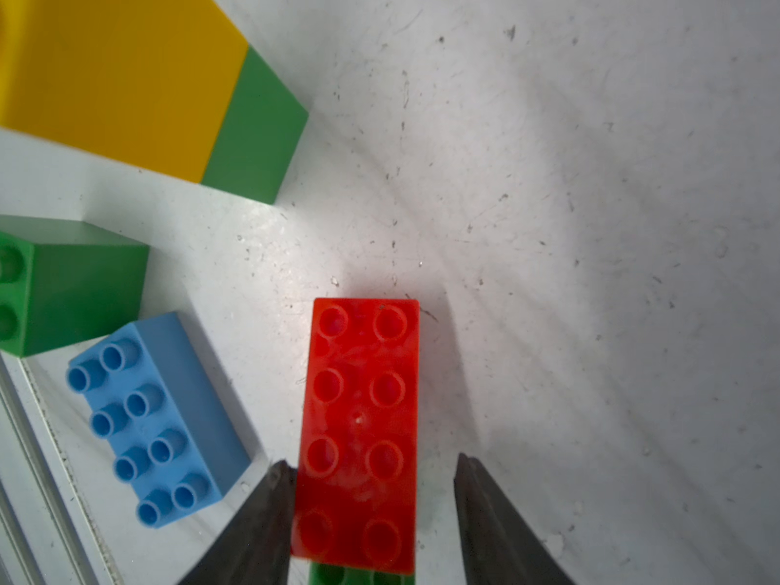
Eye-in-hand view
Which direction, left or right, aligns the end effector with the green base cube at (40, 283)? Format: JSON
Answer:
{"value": "left"}
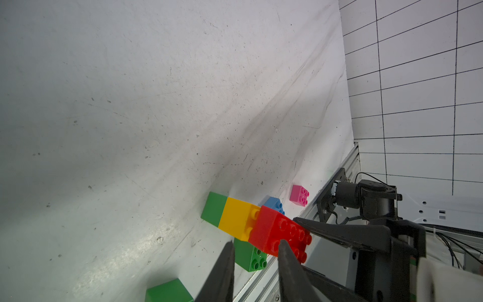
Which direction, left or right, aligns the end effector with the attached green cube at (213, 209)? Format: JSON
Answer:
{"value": "left"}
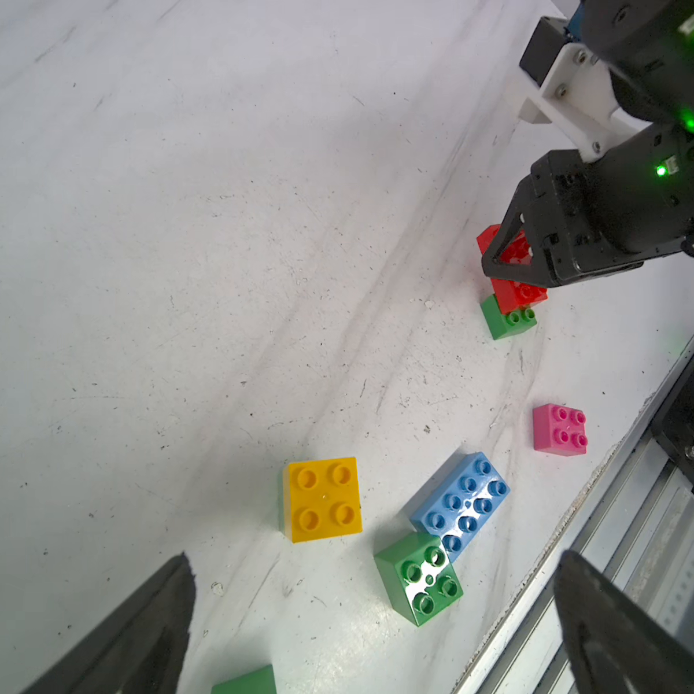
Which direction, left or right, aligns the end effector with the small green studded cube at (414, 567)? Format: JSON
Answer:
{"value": "right"}
